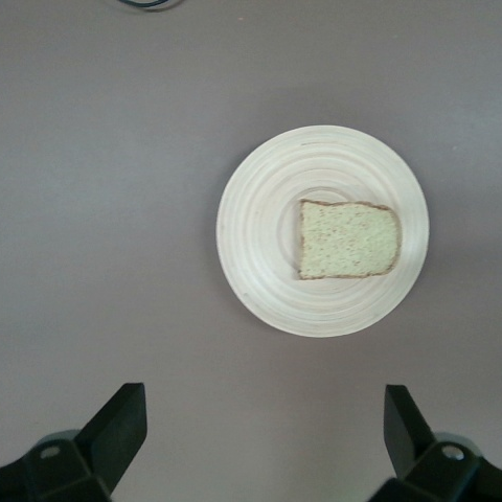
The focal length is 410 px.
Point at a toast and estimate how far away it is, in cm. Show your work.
Position in the image: (348, 240)
Edges: (301, 238), (400, 241)
Span in the image = √((400 − 301)² + (241 − 238)²) = 99 px
True span ≈ 14.7 cm
Depth = focal length × true span / span in the image = 410 × 14.7 / 99 = 60.9 cm
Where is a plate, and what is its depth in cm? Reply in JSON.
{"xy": [256, 229], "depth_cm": 59.8}
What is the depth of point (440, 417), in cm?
67.2
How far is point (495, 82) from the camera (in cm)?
59.0
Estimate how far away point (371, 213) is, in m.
0.592
